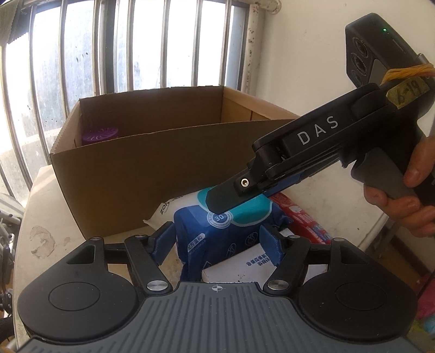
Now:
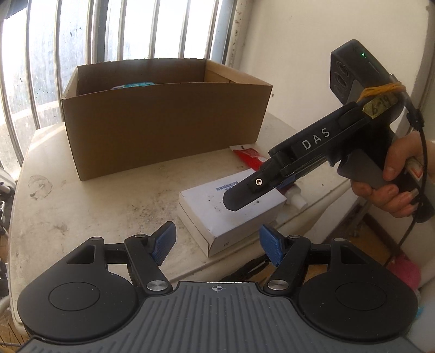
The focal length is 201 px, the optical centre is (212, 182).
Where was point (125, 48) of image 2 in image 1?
[135, 73]
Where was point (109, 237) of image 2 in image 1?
hidden
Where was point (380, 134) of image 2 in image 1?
on the gripper
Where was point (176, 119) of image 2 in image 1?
[193, 170]
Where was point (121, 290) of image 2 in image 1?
on the gripper
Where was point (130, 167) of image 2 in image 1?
[141, 225]
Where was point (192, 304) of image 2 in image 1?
on the gripper
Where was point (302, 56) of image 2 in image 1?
[322, 75]
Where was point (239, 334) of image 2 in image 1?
on the gripper
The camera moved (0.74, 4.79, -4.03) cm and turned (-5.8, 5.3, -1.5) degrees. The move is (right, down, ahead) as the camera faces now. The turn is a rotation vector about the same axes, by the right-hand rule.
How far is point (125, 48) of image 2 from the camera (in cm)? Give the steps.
In image 1: (135, 73)
Lens distortion: too large to triangulate
Depth: about 55.9 cm
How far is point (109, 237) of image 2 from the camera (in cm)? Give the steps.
In image 1: hidden, so can't triangulate
Depth: about 18.4 cm
